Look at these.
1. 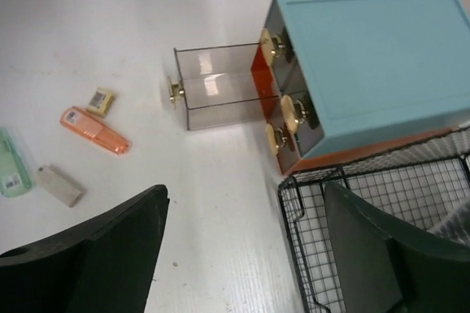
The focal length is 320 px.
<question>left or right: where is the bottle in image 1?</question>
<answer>left</answer>
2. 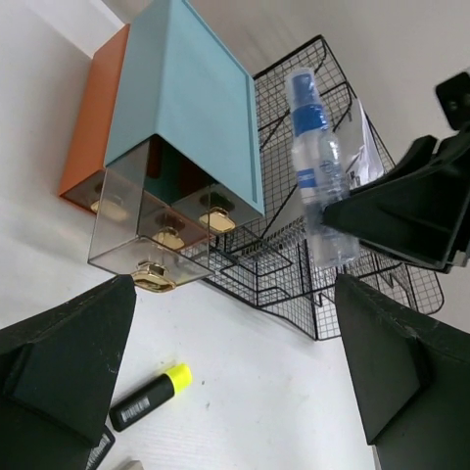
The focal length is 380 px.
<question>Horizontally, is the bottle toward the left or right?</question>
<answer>right</answer>
